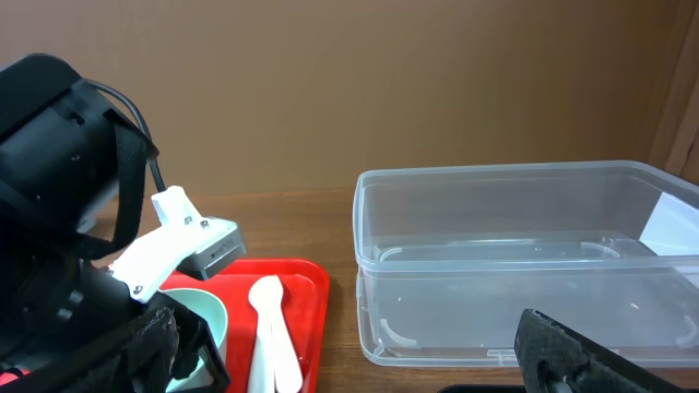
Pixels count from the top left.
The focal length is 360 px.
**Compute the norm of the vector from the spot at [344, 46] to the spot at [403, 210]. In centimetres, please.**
Somewhere around 26.7 centimetres.

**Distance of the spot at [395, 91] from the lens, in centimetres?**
55.4 centimetres from the camera.

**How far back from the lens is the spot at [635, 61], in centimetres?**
Depth: 52.5 centimetres.

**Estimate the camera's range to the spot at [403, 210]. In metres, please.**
Around 0.426 metres.

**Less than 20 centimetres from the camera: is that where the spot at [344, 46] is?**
No

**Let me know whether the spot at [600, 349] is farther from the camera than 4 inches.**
No

